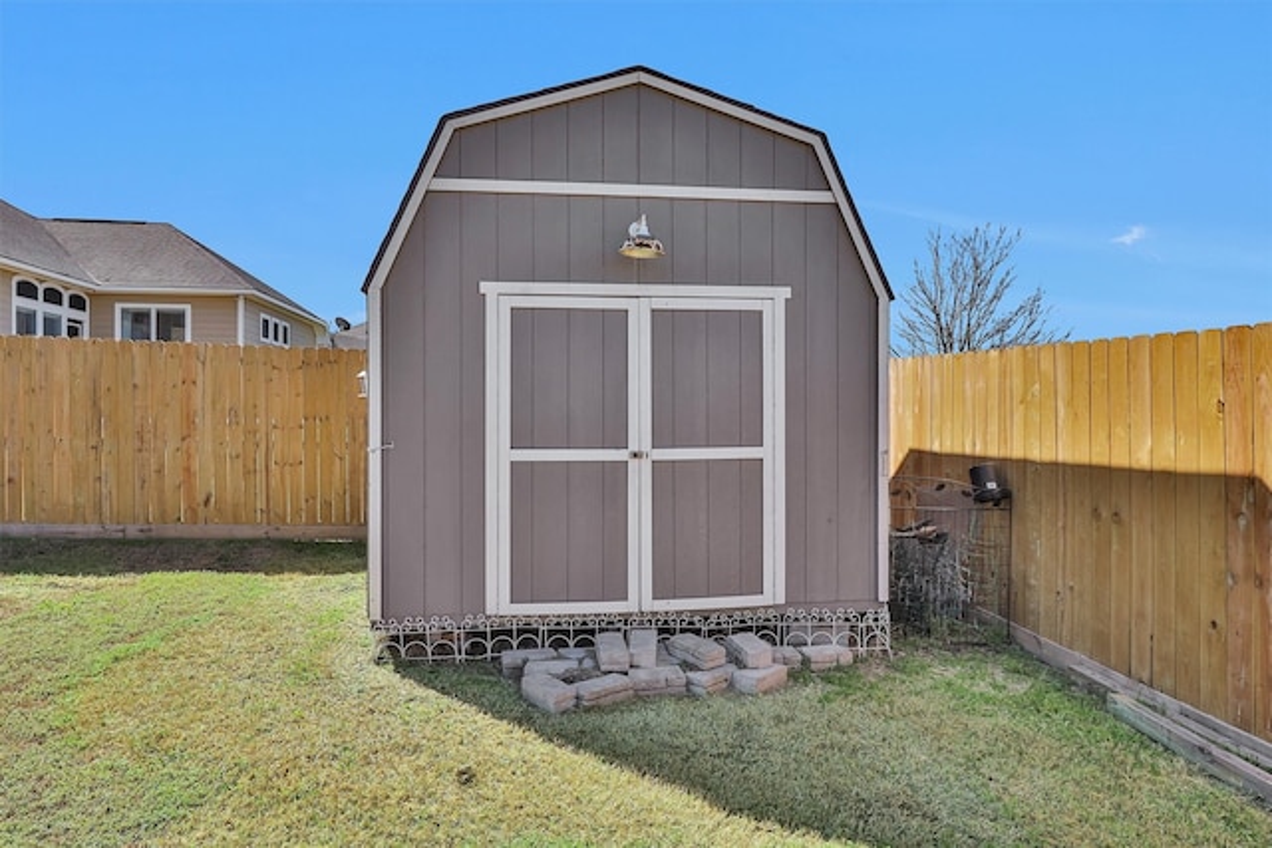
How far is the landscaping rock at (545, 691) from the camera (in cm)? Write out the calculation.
Endpoints: (520, 680), (575, 705)
Physical size ≈ 28.5 cm
Size in pixels = √((575 − 520)² + (705 − 680)²) = 60 px
Focal length ≈ 660 px
Distance from the camera = focal length × physical size ÷ size in pixels = 660 × 28.5 ÷ 60 = 313.5 cm
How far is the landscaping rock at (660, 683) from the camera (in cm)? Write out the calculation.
Endpoints: (628, 680), (686, 677)
Physical size ≈ 28.9 cm
Size in pixels = √((686 − 628)² + (680 − 677)²) = 58 px
Distance from the camera = focal length × physical size ÷ size in pixels = 660 × 28.9 ÷ 58 = 328.9 cm
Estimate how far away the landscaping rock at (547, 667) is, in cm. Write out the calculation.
Endpoints: (523, 668), (578, 668)
Physical size ≈ 28.9 cm
Size in pixels = 578 − 523 = 55 px
Distance from the camera = focal length × physical size ÷ size in pixels = 660 × 28.9 ÷ 55 = 346.8 cm
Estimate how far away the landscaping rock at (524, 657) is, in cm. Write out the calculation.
Endpoints: (499, 663), (557, 656)
Physical size ≈ 31.6 cm
Size in pixels = √((557 − 499)² + (663 − 656)²) = 58 px
Distance from the camera = focal length × physical size ÷ size in pixels = 660 × 31.6 ÷ 58 = 359.6 cm
